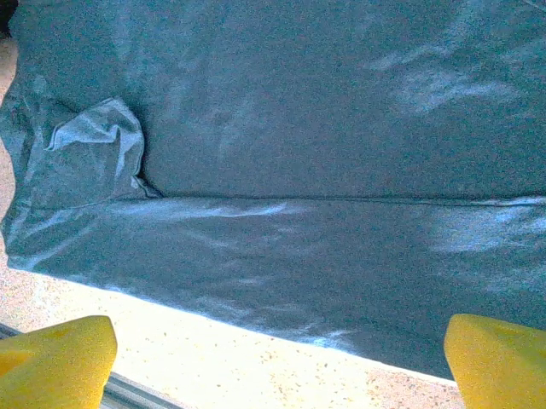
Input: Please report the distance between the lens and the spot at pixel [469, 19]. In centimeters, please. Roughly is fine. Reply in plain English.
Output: Seen from the camera, the spot at pixel [469, 19] lies at a depth of 20 cm.
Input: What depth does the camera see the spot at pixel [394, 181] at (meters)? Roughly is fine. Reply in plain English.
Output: The camera sees the spot at pixel [394, 181] at a depth of 0.22 m.
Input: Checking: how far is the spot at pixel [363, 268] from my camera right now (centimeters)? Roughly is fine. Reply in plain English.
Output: The spot at pixel [363, 268] sits 23 cm from the camera.
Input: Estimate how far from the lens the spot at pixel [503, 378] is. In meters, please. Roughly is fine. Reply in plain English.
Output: Looking through the camera, the spot at pixel [503, 378] is about 0.07 m away.
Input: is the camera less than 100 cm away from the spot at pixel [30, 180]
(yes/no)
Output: yes
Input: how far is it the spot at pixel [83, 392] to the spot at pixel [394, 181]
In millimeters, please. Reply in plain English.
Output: The 3D distance between the spot at pixel [83, 392] and the spot at pixel [394, 181] comes to 199 mm.
